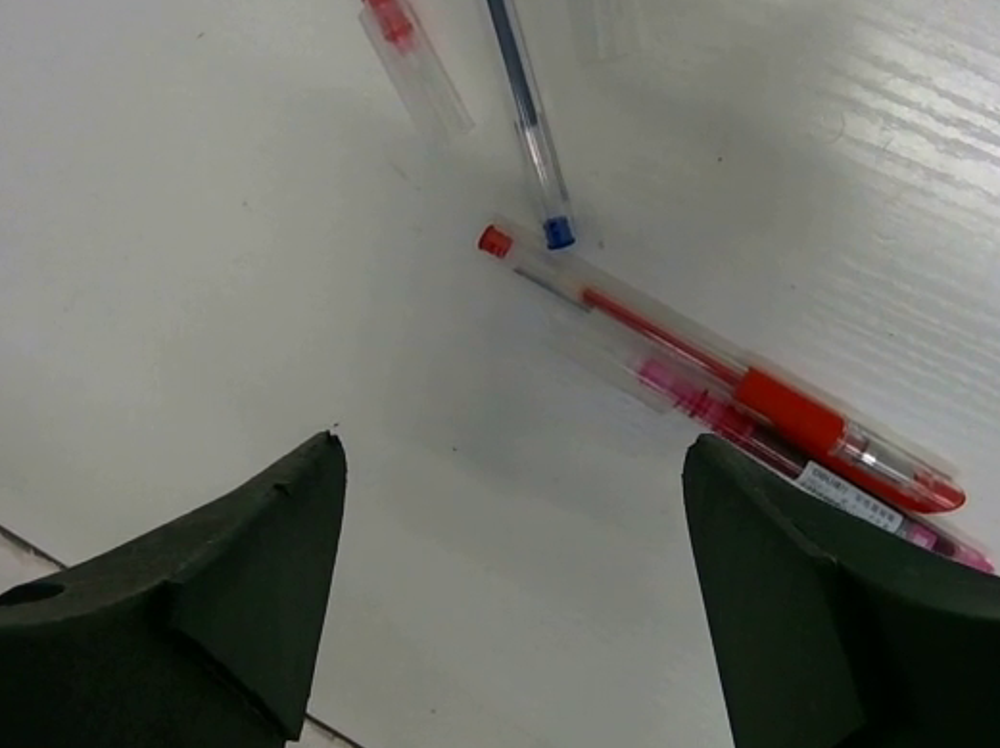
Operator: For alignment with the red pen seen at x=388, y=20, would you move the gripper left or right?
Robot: left
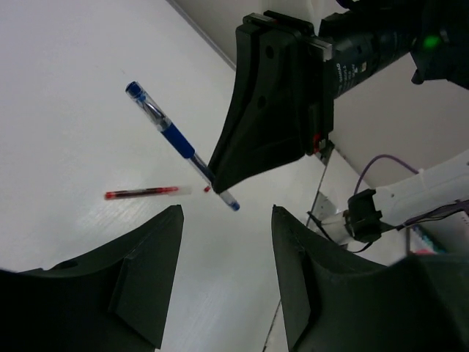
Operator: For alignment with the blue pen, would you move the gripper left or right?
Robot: left
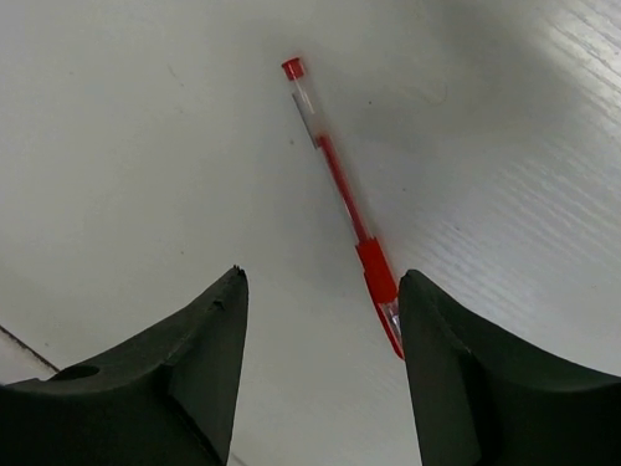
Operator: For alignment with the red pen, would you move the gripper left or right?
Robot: right
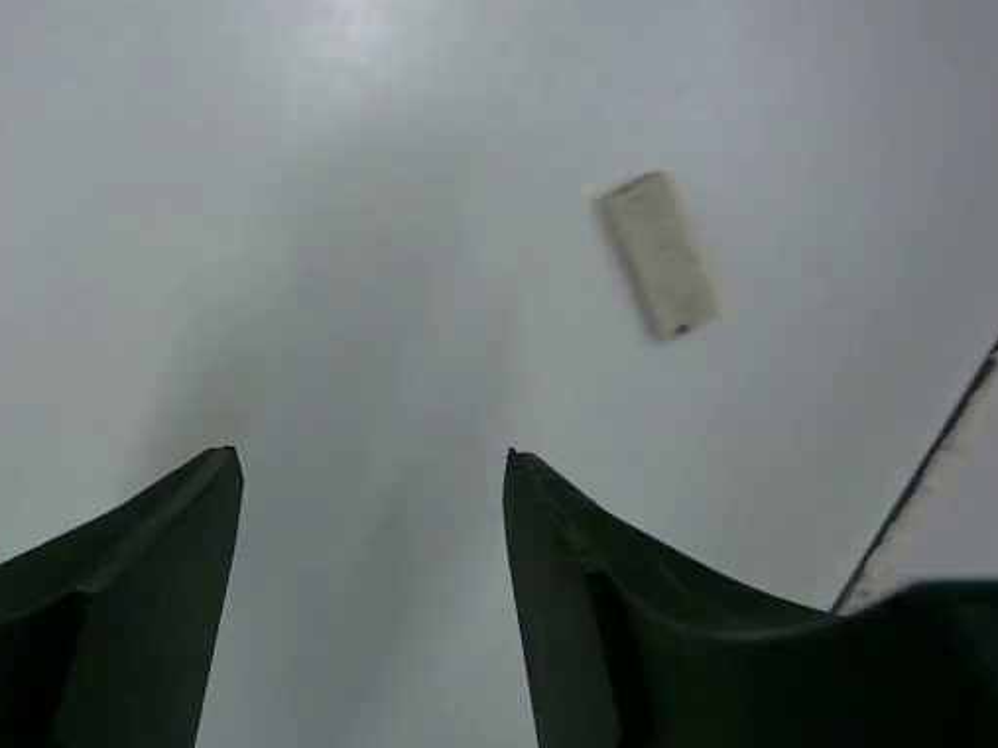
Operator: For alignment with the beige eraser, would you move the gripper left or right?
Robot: right
